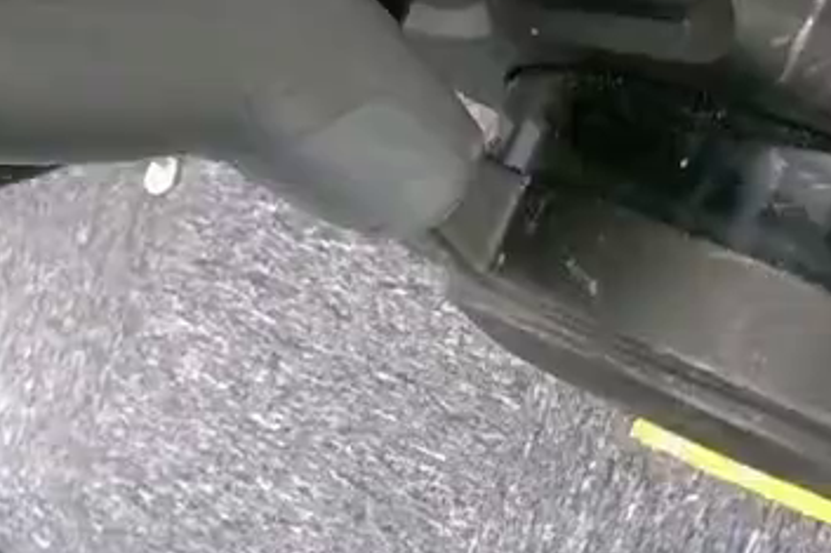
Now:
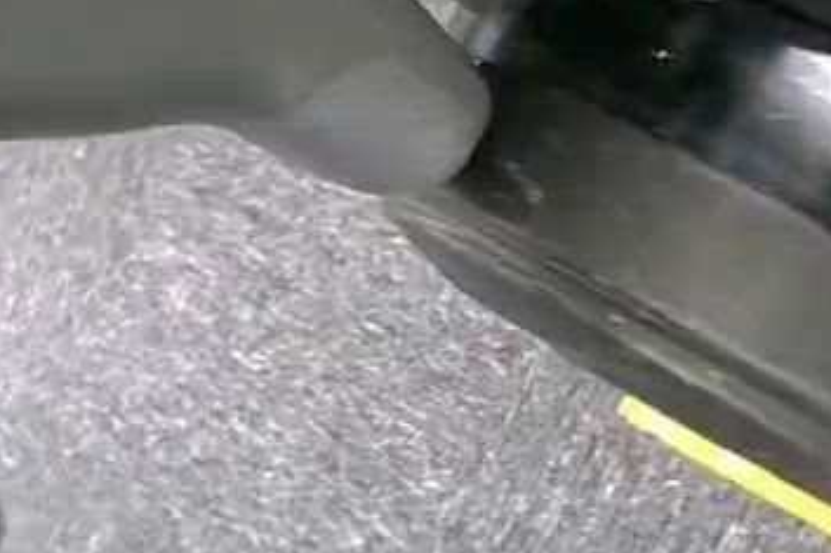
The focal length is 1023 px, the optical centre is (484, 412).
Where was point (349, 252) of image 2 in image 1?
[355, 307]
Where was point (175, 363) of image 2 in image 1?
[196, 430]
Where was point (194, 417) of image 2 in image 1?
[219, 481]
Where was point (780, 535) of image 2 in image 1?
[801, 537]
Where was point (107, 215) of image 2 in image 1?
[115, 294]
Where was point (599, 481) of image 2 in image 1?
[620, 503]
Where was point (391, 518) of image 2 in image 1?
out of view
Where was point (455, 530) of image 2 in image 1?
out of view
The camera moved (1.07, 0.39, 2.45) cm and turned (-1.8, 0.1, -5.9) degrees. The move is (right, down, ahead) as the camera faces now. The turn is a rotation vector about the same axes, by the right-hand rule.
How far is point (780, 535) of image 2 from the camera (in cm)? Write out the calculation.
Same point in image 1: (801, 537)
Lens distortion: small
Corrected for the turn = (801, 537) rotated by (1.8, -0.1, 5.9) degrees = (785, 536)
Shift in x = 785 - 780 = 5 px, too small to triangulate
Estimated depth ≈ 59.3 cm
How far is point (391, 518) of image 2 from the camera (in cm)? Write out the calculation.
Same point in image 1: out of view, so can't triangulate
Estimated depth ≈ 75.8 cm
